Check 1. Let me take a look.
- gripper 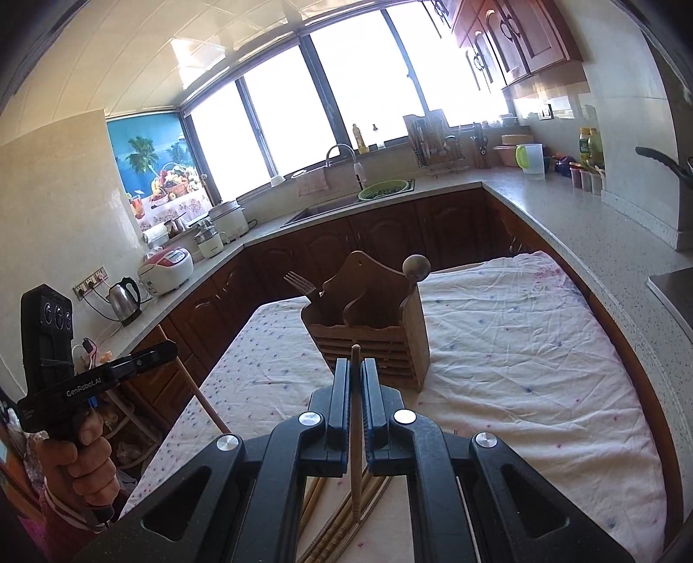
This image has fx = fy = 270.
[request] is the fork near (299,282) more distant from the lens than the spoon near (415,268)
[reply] yes
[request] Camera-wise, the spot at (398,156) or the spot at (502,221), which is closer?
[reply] spot at (502,221)
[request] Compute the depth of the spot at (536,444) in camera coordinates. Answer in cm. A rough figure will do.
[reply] 21
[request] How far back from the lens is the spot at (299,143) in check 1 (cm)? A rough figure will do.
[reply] 185
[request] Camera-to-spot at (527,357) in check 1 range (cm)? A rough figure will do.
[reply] 31
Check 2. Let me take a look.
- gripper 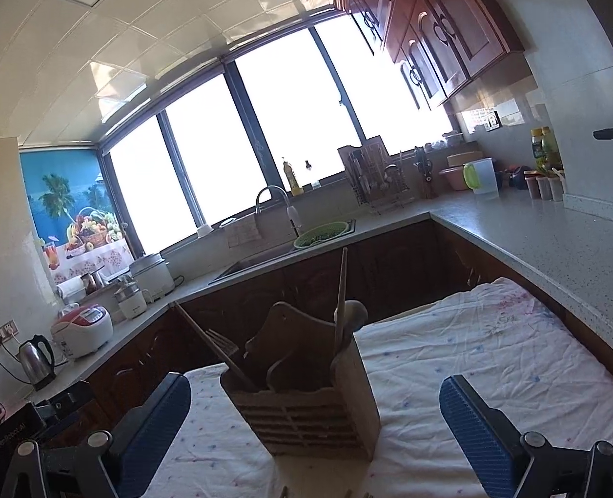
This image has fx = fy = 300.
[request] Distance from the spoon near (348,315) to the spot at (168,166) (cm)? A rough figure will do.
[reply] 229
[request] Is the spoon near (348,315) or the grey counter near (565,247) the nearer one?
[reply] spoon
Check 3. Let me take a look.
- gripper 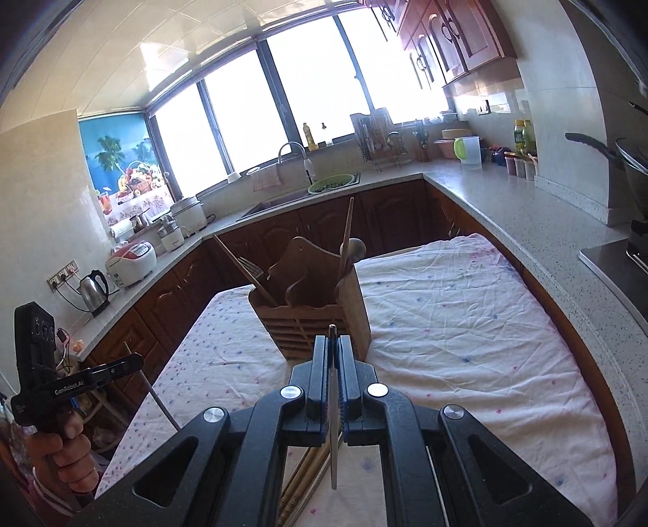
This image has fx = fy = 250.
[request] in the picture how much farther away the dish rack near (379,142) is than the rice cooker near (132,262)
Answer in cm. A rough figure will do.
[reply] 36
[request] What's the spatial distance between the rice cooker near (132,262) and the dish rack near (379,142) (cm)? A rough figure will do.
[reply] 162
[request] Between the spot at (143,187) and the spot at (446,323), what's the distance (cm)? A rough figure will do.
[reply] 245
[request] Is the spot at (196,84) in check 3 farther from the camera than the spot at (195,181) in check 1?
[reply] no
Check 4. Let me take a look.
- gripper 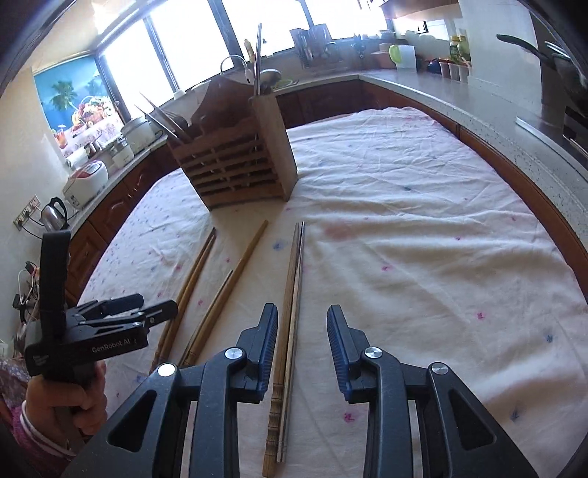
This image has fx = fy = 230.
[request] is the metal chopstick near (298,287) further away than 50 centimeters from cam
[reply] no
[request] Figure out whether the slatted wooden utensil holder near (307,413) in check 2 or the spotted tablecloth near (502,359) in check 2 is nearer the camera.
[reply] slatted wooden utensil holder
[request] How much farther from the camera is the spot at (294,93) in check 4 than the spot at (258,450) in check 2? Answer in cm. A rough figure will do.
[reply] 68
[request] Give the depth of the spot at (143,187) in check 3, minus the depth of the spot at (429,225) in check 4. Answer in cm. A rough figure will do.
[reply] 149
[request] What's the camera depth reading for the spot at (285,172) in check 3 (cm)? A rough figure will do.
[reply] 175
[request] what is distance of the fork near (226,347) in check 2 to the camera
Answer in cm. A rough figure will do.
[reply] 34
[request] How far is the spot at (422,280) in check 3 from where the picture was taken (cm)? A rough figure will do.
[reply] 48
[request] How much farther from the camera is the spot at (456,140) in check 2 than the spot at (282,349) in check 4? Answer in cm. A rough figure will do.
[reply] 149
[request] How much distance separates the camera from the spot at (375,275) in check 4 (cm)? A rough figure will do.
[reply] 18
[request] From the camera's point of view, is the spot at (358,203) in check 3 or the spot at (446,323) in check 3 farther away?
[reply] spot at (358,203) in check 3
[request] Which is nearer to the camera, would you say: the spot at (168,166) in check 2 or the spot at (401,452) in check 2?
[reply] spot at (401,452) in check 2
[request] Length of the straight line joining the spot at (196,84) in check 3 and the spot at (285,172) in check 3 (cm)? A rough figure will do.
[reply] 135
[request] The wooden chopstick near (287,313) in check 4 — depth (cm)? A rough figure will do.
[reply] 18
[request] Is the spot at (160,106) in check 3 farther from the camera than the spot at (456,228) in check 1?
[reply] yes
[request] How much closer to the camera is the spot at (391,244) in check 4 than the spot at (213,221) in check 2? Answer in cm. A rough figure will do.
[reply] 201
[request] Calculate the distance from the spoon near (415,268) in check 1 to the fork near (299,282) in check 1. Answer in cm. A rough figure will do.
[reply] 16
